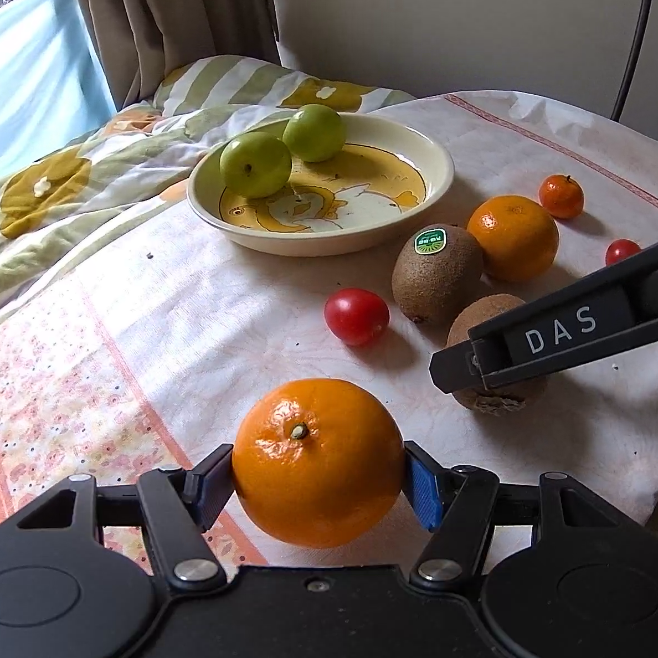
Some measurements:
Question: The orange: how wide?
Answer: ~2.2 in.

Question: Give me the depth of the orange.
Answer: ~4.6 in.

